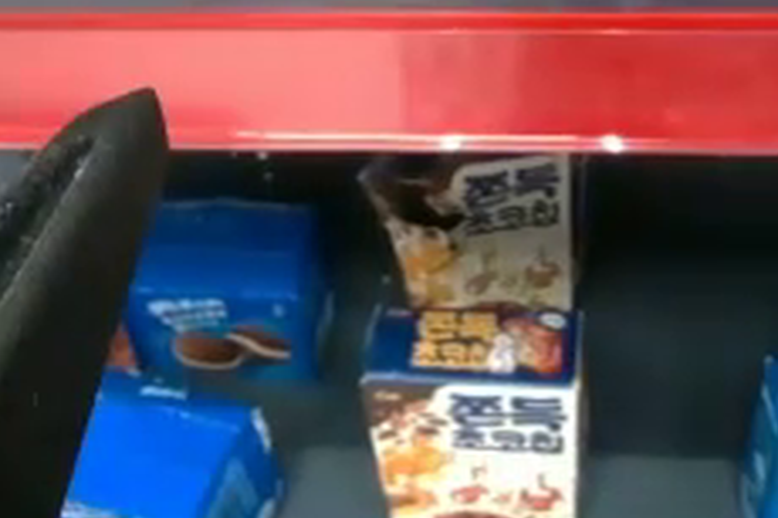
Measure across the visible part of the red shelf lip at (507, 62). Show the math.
Physical span: about 3.9 cm
Endpoints: (506, 147), (508, 12)
Span in the image = sqrt((508 - 506)^2 + (147 - 12)^2) = 135 px
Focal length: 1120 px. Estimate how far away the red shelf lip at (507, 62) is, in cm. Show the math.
Distance from the camera = focal length * physical span / span in the image = 1120 * 3.9 / 135 = 32.4 cm
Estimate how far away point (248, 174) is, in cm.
75.2
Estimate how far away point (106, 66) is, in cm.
32.3
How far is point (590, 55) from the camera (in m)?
0.313
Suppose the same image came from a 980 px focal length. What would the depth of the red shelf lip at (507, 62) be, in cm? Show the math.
Distance from the camera = focal length * physical span / span in the image = 980 * 3.9 / 135 = 28.3 cm
